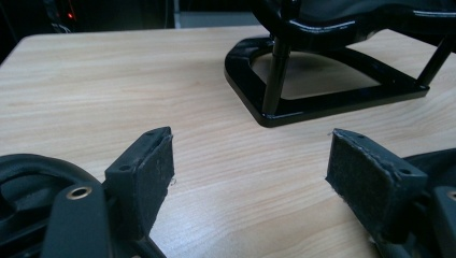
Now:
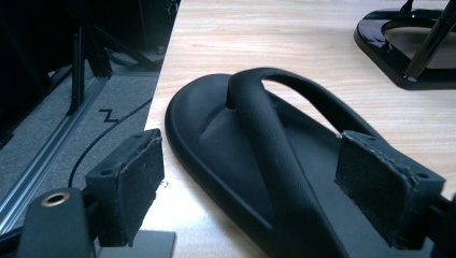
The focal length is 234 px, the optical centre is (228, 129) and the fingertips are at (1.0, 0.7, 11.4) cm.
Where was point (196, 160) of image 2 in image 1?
out of view
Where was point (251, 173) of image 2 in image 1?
out of view
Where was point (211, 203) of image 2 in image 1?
out of view
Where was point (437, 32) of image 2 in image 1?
[276, 68]
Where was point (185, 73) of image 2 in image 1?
out of view
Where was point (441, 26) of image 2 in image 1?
[277, 62]
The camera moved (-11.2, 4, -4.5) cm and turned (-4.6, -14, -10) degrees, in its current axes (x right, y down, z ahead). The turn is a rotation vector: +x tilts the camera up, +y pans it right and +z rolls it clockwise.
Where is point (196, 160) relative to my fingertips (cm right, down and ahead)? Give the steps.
Same point in image 1: out of view, so can't triangulate
Estimated depth ≈ 18.4 cm
Right of the camera = (x - centre x) × depth / focal length = (196 - 228) × 18.4 / 234 = -2.5 cm
Down from the camera = (y - centre y) × depth / focal length = (160 - 129) × 18.4 / 234 = 2.4 cm
From the fingertips = (right, down, depth) - fingertips = (-2.5, 2.4, 18.4) - (1.0, 0.7, 11.4) = (-3.5, 1.7, 7.0) cm
Would the fingertips close on that exact spot? no
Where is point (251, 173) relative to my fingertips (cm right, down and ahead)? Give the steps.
Same point in image 1: out of view, so can't triangulate
Estimated depth ≈ 18.1 cm
Right of the camera = (x - centre x) × depth / focal length = (251 - 228) × 18.1 / 234 = 1.8 cm
Down from the camera = (y - centre y) × depth / focal length = (173 - 129) × 18.1 / 234 = 3.4 cm
From the fingertips = (right, down, depth) - fingertips = (1.8, 3.4, 18.1) - (1.0, 0.7, 11.4) = (0.8, 2.7, 6.7) cm
Would the fingertips close on that exact spot? no
